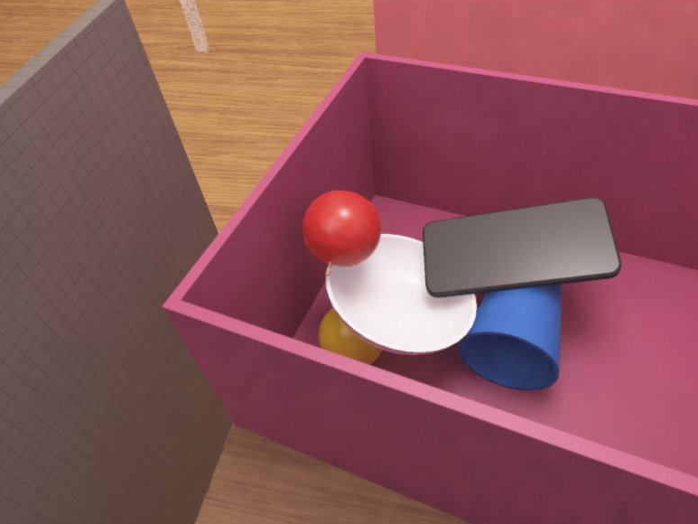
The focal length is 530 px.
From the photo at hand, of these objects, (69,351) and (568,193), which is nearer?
(568,193)

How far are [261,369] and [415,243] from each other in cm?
19.5

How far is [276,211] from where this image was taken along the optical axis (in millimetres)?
396

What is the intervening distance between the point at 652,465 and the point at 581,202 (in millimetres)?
244

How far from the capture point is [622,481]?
240 millimetres

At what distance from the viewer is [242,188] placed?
1.773m

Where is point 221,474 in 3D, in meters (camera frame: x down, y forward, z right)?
(0.166, 0.417, -0.099)

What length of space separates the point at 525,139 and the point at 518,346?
182 mm

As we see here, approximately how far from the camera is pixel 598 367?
0.443 metres

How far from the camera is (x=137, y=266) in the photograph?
630 mm

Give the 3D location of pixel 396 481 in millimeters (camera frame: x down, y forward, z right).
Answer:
(156, 377, 34)

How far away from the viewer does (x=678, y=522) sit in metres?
0.247

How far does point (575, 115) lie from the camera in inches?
17.06

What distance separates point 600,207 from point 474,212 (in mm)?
155

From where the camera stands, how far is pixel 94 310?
56.5cm

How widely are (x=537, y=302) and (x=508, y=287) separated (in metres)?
0.024

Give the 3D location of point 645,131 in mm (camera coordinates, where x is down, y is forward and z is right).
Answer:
(-104, 419, 235)

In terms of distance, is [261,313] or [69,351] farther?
[69,351]

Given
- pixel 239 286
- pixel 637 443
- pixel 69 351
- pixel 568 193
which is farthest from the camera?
pixel 69 351

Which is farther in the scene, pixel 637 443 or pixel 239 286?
pixel 637 443

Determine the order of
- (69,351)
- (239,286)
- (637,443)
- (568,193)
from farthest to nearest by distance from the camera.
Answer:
(69,351)
(568,193)
(637,443)
(239,286)

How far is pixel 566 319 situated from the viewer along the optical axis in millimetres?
475

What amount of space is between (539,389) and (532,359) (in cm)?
2.5
